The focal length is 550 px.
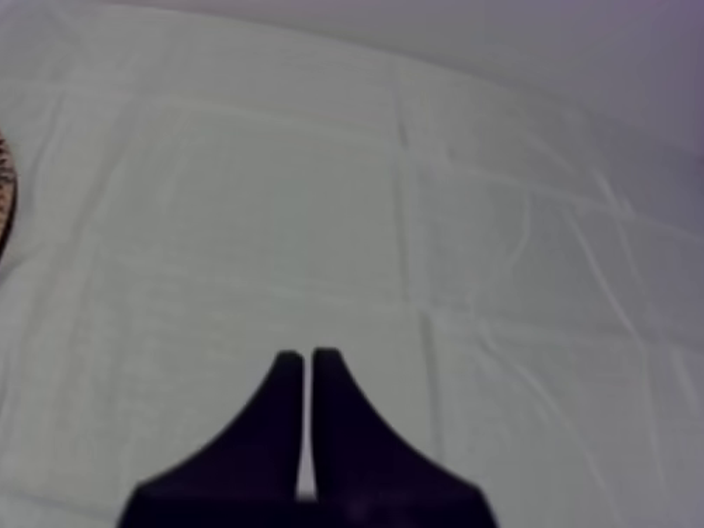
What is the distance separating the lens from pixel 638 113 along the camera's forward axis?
0.659 metres

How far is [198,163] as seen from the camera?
40.6 cm

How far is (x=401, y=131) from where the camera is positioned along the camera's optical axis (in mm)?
504

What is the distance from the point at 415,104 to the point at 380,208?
0.181 metres

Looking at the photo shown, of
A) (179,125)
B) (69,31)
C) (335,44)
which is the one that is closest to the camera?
(179,125)

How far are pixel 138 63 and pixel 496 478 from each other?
0.472m

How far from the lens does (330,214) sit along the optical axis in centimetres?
40.2

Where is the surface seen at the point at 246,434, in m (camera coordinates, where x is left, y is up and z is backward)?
(0.015, -0.025, -0.075)

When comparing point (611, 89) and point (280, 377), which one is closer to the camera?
point (280, 377)

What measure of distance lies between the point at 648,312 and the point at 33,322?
1.540 feet

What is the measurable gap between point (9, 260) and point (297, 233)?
0.199 metres

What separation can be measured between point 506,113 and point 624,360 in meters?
0.322

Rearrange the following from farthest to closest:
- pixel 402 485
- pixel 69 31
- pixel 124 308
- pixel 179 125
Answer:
pixel 69 31 > pixel 179 125 > pixel 124 308 > pixel 402 485

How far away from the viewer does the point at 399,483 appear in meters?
0.062

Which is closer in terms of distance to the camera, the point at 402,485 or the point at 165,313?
the point at 402,485

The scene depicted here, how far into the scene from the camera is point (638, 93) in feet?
2.098

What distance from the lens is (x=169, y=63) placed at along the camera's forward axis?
1.612ft

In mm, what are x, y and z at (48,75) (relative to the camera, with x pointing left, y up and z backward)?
(287, 181, -440)

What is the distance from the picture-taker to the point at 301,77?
1.728ft

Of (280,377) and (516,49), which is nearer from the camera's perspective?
(280,377)

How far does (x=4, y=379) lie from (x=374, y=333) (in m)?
0.222

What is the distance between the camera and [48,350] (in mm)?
270

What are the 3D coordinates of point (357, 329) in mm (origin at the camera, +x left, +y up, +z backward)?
(-4, -40, -337)
